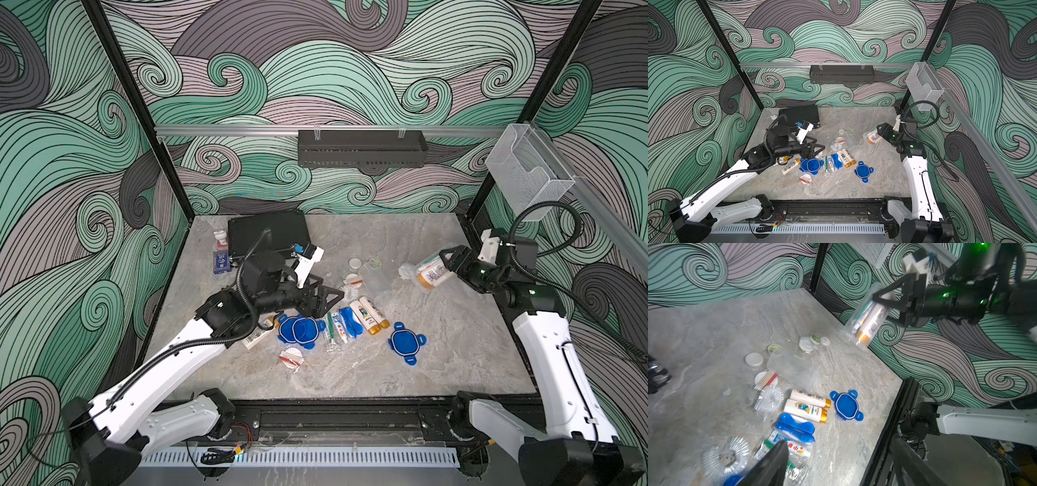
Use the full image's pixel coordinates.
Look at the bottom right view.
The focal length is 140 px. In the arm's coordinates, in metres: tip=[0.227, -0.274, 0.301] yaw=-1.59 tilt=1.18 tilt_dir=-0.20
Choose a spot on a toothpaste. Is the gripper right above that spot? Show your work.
Toothpaste: at (795, 450)
Going straight down, the gripper lands at: (788, 471)
Error right in the image: about 0.005 m
Error up in the image: about 0.038 m
Image right, in the arm's axes = (cos(yaw), sin(yaw)) = (cos(-1.59), sin(-1.59)) = (-0.019, -1.000)
Image up, in the arm's axes = (-sin(yaw), cos(yaw)) = (1.000, -0.019)
Move = error right * image right + error up * image up = 0.005 * (-0.019, -1.000) + 0.038 * (1.000, -0.019) = (0.038, -0.006) m
Target = tip + move = (0.227, -0.274) + (0.038, -0.006) = (0.265, -0.280) m
Distance to move = sqrt(0.038^2 + (-0.006)^2) = 0.038 m
Lined up (within 0.02 m)? 0.038 >= 0.02, so no
